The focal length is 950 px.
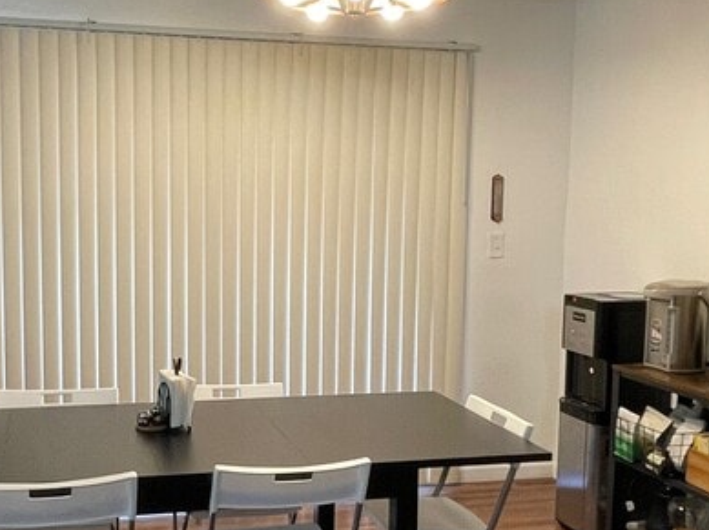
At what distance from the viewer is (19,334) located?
4459 millimetres

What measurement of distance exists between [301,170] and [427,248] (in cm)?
81

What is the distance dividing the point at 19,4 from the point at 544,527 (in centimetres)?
353

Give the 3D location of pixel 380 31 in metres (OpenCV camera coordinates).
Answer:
(0.12, -1.19, 4.91)

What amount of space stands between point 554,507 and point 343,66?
2487mm

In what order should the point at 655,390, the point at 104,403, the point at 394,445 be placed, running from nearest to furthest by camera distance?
the point at 394,445
the point at 104,403
the point at 655,390

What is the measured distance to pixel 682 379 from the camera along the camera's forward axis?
3.84 m

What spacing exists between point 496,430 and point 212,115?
2358 millimetres

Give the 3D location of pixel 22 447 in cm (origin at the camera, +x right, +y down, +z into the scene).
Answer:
(-100, 55, 277)

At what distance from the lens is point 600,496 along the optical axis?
4350 mm

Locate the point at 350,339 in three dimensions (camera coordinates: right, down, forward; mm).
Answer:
(-23, 396, 4999)

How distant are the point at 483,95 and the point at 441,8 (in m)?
0.51

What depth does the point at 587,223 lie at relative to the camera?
202 inches

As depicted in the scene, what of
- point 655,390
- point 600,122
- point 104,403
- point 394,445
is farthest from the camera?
point 600,122

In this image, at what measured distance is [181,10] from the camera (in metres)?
4.61

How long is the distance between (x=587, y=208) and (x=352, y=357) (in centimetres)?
148

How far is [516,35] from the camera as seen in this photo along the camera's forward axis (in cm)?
518

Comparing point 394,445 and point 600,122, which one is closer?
point 394,445

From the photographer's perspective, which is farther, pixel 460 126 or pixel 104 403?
pixel 460 126

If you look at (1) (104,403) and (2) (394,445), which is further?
(1) (104,403)

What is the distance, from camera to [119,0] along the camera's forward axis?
14.8 ft

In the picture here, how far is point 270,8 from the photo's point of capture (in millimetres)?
4757

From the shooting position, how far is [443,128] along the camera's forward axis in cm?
506
